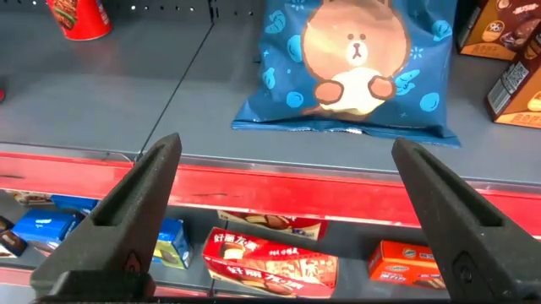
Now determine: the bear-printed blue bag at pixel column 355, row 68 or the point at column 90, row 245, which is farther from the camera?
bear-printed blue bag at pixel column 355, row 68

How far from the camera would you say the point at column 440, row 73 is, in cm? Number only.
21.2

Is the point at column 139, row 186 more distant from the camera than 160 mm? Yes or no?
no

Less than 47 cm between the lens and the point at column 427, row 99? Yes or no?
yes

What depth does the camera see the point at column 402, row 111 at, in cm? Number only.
22.6

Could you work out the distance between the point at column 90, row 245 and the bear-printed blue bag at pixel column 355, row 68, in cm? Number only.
19.5

